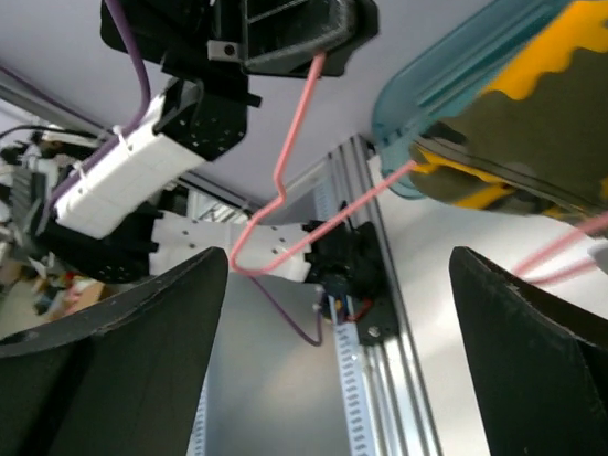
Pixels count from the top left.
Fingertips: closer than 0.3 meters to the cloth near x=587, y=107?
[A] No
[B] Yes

[B] Yes

